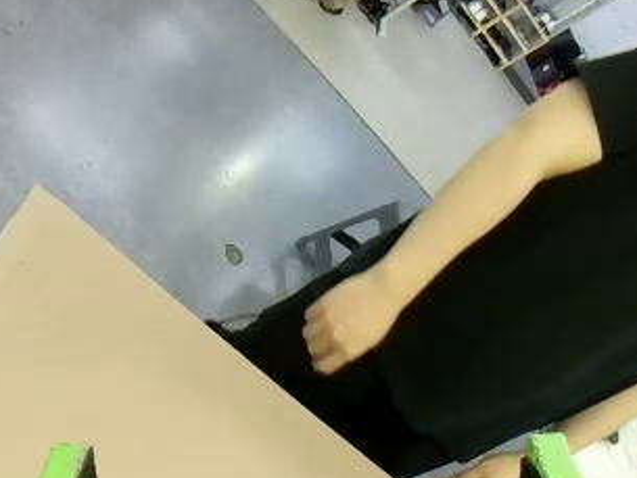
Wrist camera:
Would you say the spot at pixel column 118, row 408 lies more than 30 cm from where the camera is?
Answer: Yes.
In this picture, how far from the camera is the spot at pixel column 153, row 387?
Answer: Roughly 62.3 cm.
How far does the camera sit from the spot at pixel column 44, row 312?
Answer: Roughly 56.4 cm.
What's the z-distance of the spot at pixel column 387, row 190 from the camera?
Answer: Roughly 347.2 cm.
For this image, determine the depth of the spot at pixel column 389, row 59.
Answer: Roughly 433.2 cm.
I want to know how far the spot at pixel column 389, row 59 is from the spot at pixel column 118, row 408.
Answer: Roughly 397.5 cm.
